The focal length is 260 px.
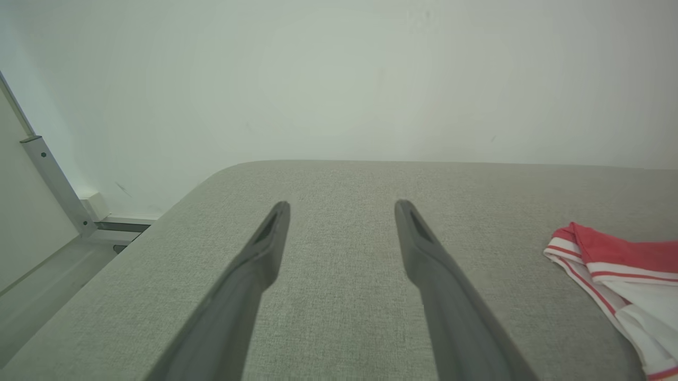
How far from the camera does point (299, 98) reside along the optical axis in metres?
0.598

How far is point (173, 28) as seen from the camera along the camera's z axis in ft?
1.832

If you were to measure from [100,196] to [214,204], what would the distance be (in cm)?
75.3

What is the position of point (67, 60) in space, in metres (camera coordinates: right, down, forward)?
(-0.702, -0.366, 0.620)

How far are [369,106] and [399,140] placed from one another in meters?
0.107

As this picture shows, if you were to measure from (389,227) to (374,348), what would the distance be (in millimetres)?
133

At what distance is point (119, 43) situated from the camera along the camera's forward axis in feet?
1.928

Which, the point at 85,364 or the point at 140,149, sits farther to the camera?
the point at 140,149

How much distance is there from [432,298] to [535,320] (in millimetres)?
184

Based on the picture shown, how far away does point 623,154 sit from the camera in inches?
22.47

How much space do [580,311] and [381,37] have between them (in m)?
0.544

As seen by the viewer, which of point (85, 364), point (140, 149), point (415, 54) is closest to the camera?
point (85, 364)

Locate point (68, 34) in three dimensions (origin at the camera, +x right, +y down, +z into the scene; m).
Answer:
(-0.670, -0.415, 0.589)

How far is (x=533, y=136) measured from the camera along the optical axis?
22.80 inches

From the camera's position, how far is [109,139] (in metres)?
0.718

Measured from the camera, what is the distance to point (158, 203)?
0.805 m

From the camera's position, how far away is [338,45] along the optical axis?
0.537 metres

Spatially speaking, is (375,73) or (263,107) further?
(263,107)

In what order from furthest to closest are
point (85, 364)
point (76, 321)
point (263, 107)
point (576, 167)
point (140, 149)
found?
point (140, 149), point (263, 107), point (576, 167), point (76, 321), point (85, 364)

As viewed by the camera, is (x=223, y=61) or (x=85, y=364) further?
(x=223, y=61)

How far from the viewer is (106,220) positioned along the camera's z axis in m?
0.831

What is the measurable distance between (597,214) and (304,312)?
0.353 metres

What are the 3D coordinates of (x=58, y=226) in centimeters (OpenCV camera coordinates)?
(-85.1, 7.7, 73.8)
